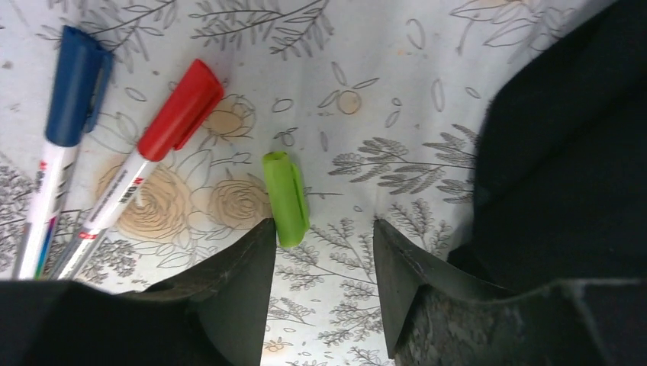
Relative to the end effector, the red cap at (198, 91) falls on the left.
With respect to the fingers, the blue pen cap at (84, 68) is located on the left.
Right now, the lime-green pen cap at (284, 183) is 1.1 in from the gripper tips.
